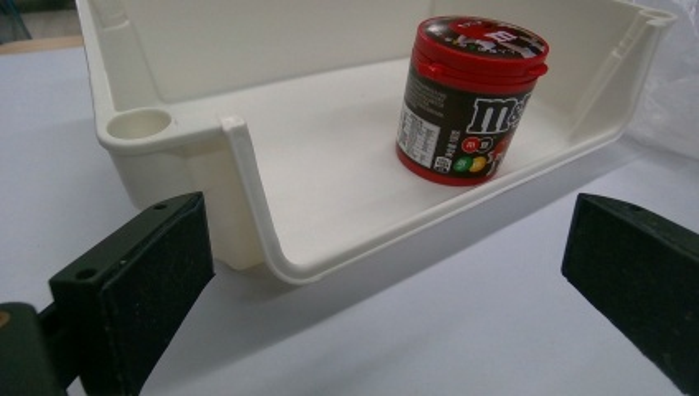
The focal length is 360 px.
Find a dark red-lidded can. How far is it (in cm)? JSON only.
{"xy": [469, 99], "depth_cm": 17.2}
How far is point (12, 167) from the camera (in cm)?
21.3
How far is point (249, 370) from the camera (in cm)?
13.4
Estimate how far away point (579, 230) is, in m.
0.088
